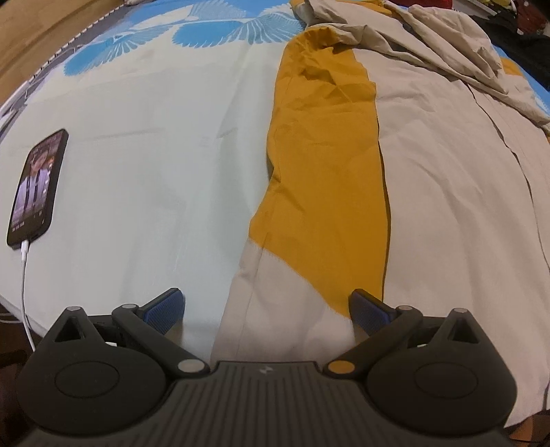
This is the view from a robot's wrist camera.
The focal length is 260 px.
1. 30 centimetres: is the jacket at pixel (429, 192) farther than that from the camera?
nope
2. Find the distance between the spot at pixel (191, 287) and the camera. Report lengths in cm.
It's 16.7 centimetres away.
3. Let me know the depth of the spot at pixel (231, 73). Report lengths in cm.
Somewhere near 27.5 centimetres.
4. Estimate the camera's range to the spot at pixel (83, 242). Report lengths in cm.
Estimated at 18.4 centimetres.
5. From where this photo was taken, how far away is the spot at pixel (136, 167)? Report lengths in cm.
The spot at pixel (136, 167) sits about 21.5 centimetres away.
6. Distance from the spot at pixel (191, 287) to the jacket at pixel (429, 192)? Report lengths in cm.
Around 20.2 centimetres, point to point.
